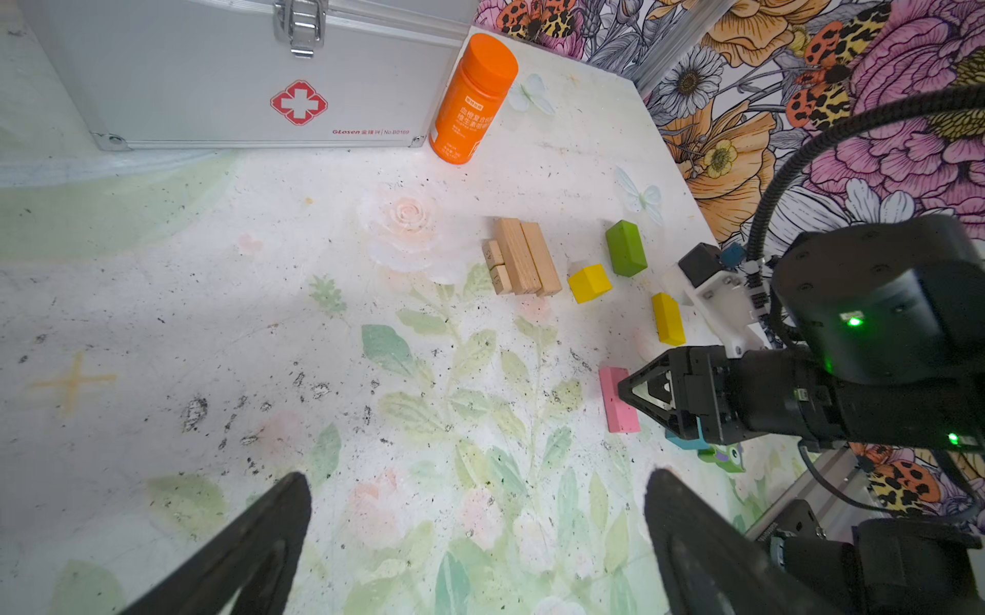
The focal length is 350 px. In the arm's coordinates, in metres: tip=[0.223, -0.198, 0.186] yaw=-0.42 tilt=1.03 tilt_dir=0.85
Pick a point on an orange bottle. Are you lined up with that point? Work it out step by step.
Orange bottle: pixel (487, 69)
Spot straight below the gripper: (362, 496)
Error right in the image ≈ 0.041 m
Error up in the image ≈ 0.306 m
Image right, in the arm's axes = (cos(yaw), sin(yaw)) = (cos(-0.42), sin(-0.42)) = (0.913, -0.408)
Image up, in the arm's axes = (-sin(yaw), cos(yaw)) = (0.408, 0.913)
Move = error right × image right + error up × image up = 0.041 × (0.913, -0.408) + 0.306 × (0.408, 0.913) = (0.162, 0.263) m
New position = tip + move = (0.223, -0.198) + (0.162, 0.263) = (0.385, 0.065) m
Distance to move = √(0.162² + 0.263²) = 0.309 m
Lined up (within 0.02 m)? 0.309 ≥ 0.02, so no
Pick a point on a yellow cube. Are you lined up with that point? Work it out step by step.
Yellow cube: pixel (590, 283)
Spot straight below the gripper: (362, 496)
Error right in the image ≈ 0.208 m
Error up in the image ≈ 0.190 m
Image right, in the arm's axes = (cos(yaw), sin(yaw)) = (cos(-0.42), sin(-0.42)) = (0.913, -0.408)
Image up, in the arm's axes = (-sin(yaw), cos(yaw)) = (0.408, 0.913)
Move = error right × image right + error up × image up = 0.208 × (0.913, -0.408) + 0.190 × (0.408, 0.913) = (0.267, 0.089) m
New position = tip + move = (0.223, -0.198) + (0.267, 0.089) = (0.490, -0.109) m
Distance to move = √(0.267² + 0.089²) = 0.281 m
Lined up (within 0.02 m)? 0.281 ≥ 0.02, so no
